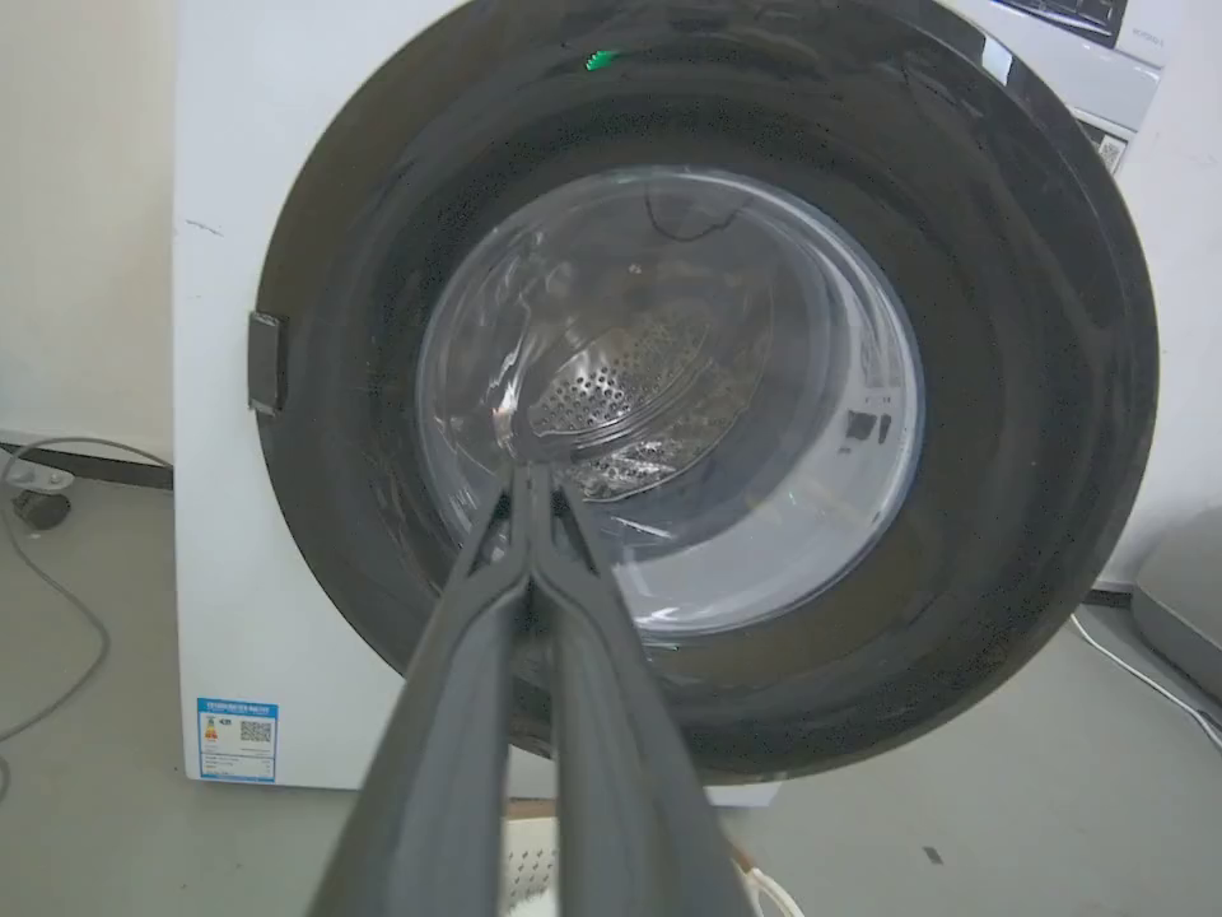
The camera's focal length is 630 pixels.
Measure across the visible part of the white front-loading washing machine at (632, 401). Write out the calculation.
Real size ≈ 55.9 cm
Edge pixels: (175, 401), (1153, 401)
Apparent size = 1153 - 175 = 978 px
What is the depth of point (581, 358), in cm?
48.1
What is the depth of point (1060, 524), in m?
0.33
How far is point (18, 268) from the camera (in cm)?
86.5
